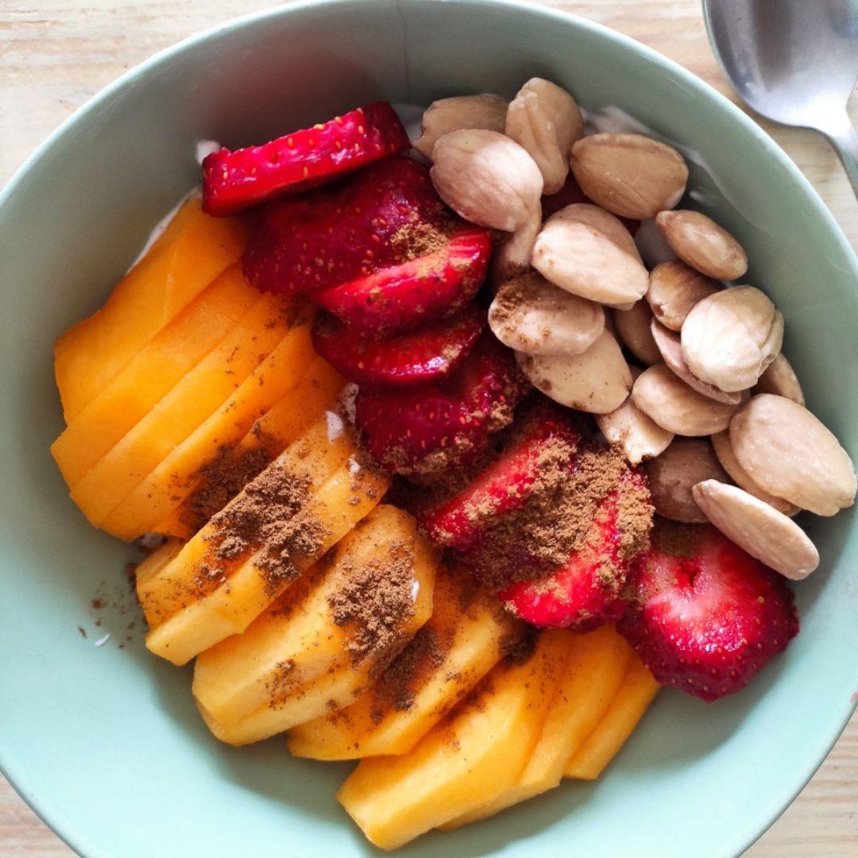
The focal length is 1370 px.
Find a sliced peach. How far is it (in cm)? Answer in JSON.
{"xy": [254, 581], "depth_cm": 22.9}
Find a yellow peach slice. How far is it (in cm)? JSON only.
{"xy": [417, 678], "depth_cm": 23.8}
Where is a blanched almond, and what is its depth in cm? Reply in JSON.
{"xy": [758, 528], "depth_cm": 22.8}
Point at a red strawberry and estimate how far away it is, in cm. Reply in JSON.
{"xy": [300, 158], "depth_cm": 21.9}
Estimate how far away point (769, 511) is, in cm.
22.6
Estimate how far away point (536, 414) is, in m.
0.236
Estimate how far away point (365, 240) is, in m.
0.223
